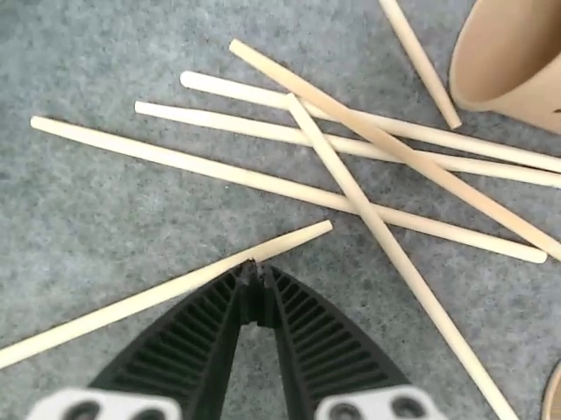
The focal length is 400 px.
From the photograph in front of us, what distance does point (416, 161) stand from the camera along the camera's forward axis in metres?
0.15

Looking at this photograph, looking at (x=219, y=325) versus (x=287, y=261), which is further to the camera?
(x=287, y=261)

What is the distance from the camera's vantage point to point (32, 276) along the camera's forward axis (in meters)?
0.14

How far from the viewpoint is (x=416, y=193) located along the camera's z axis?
0.518ft

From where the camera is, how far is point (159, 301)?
13.9cm

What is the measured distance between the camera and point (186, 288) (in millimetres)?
141

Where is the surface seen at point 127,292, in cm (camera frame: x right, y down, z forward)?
(-5.3, 3.1, 14.2)

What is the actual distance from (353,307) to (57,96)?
0.444 feet

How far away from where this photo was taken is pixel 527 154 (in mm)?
161

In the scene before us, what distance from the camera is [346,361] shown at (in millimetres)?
90

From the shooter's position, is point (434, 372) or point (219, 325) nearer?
point (219, 325)

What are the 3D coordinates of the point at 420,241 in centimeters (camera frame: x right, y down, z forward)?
(5.6, 1.4, 15.5)

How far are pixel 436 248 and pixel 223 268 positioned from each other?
0.269ft

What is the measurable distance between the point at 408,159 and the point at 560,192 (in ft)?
0.22

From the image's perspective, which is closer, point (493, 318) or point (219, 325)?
point (219, 325)

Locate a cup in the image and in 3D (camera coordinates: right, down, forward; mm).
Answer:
[512,52], at (91, -59, 153)

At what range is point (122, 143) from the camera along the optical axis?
14.6 cm

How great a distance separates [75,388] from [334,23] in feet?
0.55
